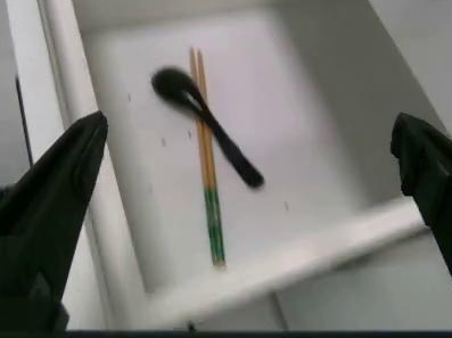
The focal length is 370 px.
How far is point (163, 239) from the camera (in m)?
0.346
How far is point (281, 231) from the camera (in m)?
0.356
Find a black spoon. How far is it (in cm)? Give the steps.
Pixel: (175, 88)
Edges: (159, 70), (261, 174)
Size in the image = sqrt((261 - 159)^2 + (174 - 70)^2) = 146 px
Real size: about 15.3 cm
Depth = focal length * real size / size in the image = 370 * 15.3 / 146 = 38.8 cm
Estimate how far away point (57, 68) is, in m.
0.242
